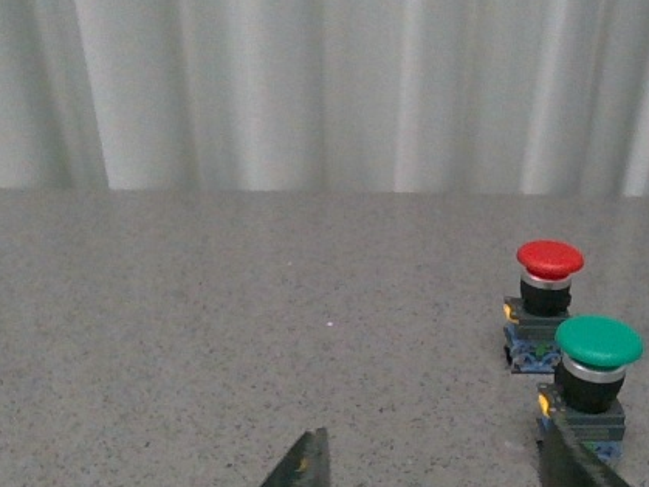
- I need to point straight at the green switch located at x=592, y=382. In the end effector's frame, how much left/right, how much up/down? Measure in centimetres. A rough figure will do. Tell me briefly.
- You'd move 9 centimetres to the right and 10 centimetres down.
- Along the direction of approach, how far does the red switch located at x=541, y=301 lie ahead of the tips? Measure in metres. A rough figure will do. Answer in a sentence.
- Projected onto the approach axis, the distance from the fingertips to the red switch located at x=541, y=301 comes to 0.24 metres.
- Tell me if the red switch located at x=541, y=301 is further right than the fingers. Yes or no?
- Yes
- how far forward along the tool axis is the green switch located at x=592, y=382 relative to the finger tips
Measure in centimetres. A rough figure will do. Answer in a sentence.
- Moving straight along its axis, the tool tip reaches the level of the green switch located at x=592, y=382 after 15 centimetres.
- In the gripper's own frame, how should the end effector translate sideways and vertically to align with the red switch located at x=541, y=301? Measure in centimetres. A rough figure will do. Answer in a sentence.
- Move the gripper 9 centimetres to the right and 10 centimetres down.
